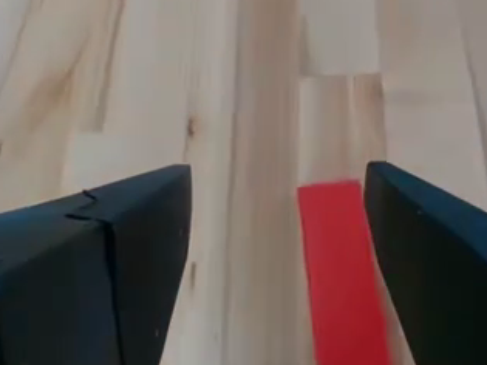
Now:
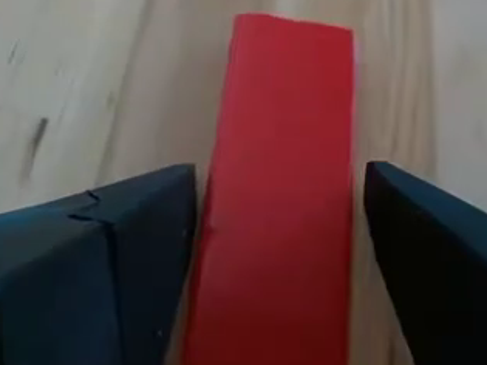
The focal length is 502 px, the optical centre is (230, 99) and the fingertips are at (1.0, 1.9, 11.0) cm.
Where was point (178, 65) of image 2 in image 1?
[253, 224]
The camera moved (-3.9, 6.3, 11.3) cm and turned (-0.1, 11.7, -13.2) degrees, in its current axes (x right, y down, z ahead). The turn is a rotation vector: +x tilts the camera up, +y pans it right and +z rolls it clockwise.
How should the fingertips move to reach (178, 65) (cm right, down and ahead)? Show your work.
Same point in image 1: (253, 224)
Lens distortion: small
Corrected for the turn = (253, 224) rotated by (0.1, -11.7, 13.2) degrees = (121, 215)
Shift in y = 215 − 65 = 150 px
Pixels from centre = 215 − 99 = 116 px
Depth = (focal length × move down − pixels from centre × move ahead) ÷ shift = (502 × 6.3 − 116 × 11.3) ÷ 150 = (3162.6 − 1310.8) ÷ 150 = 1851.8 ÷ 150 = 12.3 cm
Right of the camera = (x − centre x) × depth ÷ focal length = (178 − 230) × 12.3 ÷ 502 = -1.3 cm
Down from the camera = (y − centre y) × depth ÷ focal length = (65 − 99) × 12.3 ÷ 502 = -0.8 cm
Offset = (right, down, depth) − fingertips = (-1.3, -0.8, 12.3) − (1.0, 1.9, 11.0) = (-2.3, -2.7, 1.3) cm
Between the fingers? no
